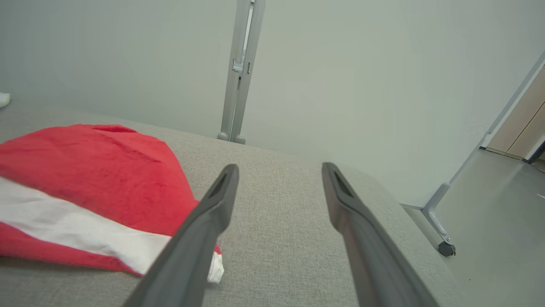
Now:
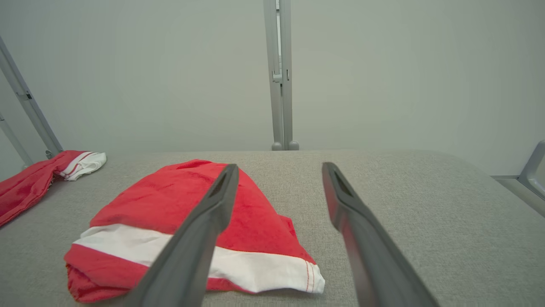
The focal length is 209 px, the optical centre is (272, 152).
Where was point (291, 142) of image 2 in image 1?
[238, 136]
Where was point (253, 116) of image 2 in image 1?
[203, 100]
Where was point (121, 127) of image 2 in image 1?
[43, 73]
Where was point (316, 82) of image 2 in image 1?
[274, 84]
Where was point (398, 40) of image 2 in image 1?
[353, 67]
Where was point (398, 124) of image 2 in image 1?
[337, 142]
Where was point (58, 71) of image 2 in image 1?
out of view
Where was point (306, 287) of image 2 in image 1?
hidden
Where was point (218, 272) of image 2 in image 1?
[106, 249]
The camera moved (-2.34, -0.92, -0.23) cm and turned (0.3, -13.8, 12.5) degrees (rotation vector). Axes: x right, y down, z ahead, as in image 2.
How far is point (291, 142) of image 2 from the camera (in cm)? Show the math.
Match in image 1: (238, 136)
Lens distortion: small
Without the rotation = (238, 136) rotated by (-0.3, 13.8, -12.5) degrees = (286, 139)
Disparity in x = 286 - 291 = -5 px, too small to triangulate
Depth ≈ 83.6 cm
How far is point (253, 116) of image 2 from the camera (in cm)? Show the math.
Match in image 1: (203, 100)
Lens distortion: small
Without the rotation = (203, 100) rotated by (-0.3, 13.8, -12.5) degrees = (247, 114)
Disparity in x = 247 - 253 = -6 px, too small to triangulate
Depth ≈ 79.1 cm
